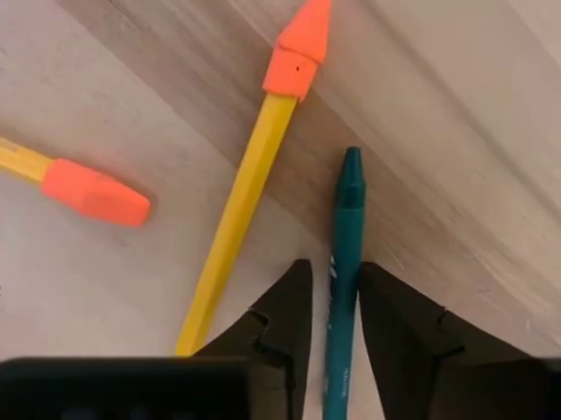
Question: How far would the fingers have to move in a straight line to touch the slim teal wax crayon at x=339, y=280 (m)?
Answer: Approximately 0.012 m.

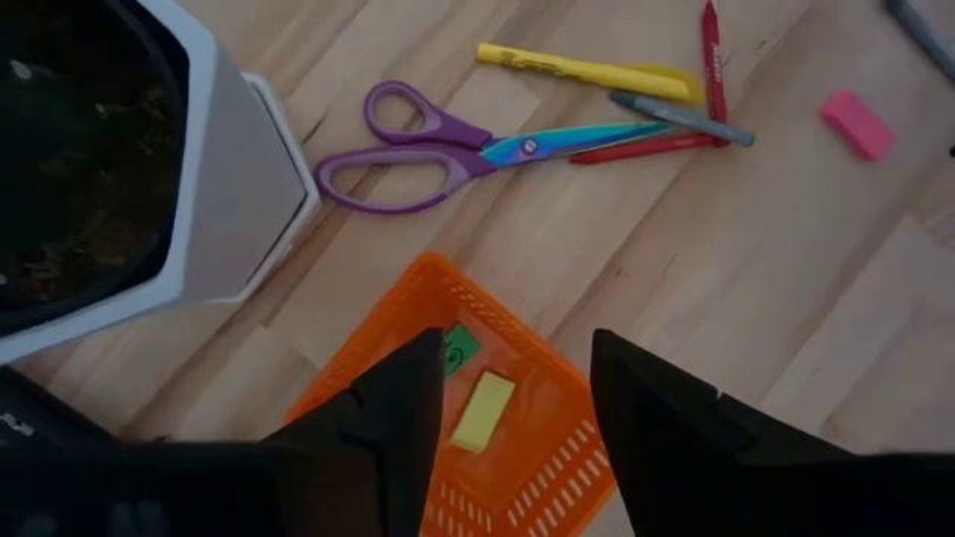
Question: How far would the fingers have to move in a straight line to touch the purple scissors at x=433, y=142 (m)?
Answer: Approximately 0.196 m.

